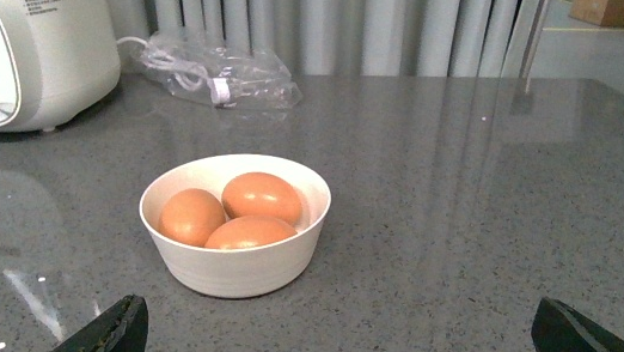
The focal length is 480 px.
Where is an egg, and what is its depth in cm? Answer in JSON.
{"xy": [246, 231], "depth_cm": 27.2}
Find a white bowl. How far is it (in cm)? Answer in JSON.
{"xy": [240, 273], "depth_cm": 26.3}
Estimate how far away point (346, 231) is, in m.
0.350
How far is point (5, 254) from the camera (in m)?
0.325
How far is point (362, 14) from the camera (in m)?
0.692
